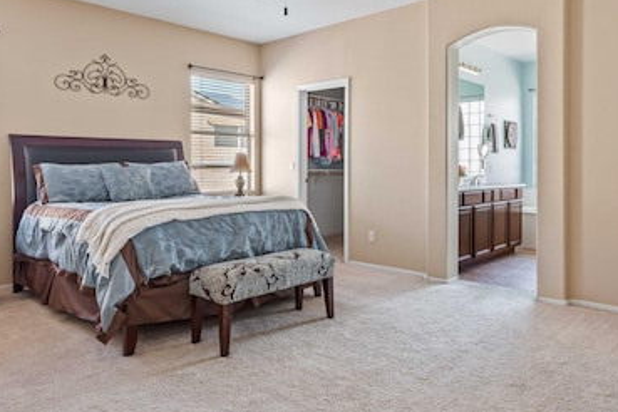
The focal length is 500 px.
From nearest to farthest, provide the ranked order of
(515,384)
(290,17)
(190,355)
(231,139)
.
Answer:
(515,384), (190,355), (290,17), (231,139)

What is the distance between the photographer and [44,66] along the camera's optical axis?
4815mm

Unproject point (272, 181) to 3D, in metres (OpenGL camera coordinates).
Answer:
(-0.44, 0.33, -6.45)

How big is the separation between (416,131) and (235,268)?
248 cm

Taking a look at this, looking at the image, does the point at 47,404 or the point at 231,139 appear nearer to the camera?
the point at 47,404

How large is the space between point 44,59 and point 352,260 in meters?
3.56

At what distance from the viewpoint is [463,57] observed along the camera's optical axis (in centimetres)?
590

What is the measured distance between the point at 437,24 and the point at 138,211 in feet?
9.92

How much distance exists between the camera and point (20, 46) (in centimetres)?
468

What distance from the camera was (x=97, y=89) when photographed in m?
5.16

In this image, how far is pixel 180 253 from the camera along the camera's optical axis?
3272 millimetres

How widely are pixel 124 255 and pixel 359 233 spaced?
9.34ft

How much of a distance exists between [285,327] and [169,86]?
337cm

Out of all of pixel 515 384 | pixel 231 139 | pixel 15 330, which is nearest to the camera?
pixel 515 384

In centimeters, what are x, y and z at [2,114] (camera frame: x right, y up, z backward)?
(-262, 81, -464)

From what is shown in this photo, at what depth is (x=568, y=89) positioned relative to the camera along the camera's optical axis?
3561mm

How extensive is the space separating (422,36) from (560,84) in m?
1.54

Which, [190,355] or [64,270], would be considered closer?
[190,355]

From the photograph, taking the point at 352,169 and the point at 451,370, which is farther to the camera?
the point at 352,169

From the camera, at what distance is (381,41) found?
5.03m

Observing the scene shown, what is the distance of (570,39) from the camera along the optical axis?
3.52 metres

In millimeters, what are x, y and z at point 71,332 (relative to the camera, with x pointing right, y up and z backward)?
(-1510, -799, -3538)

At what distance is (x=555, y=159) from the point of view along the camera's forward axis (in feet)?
12.0
